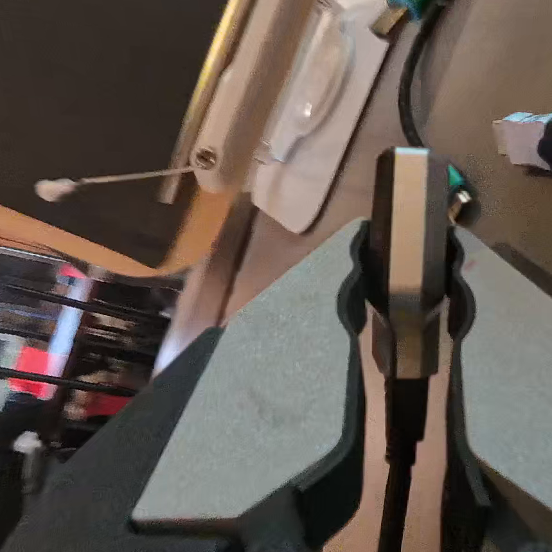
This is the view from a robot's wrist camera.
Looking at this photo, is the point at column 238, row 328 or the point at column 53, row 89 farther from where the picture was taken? The point at column 53, row 89
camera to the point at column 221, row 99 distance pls 27.6cm
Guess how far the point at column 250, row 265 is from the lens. 46.8cm
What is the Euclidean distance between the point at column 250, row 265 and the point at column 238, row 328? 36.9cm
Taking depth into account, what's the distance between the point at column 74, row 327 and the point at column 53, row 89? 205.0cm
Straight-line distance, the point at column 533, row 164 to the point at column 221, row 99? 15.9cm
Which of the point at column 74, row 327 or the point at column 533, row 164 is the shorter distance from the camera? The point at column 533, row 164
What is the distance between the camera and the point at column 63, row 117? 31.4cm
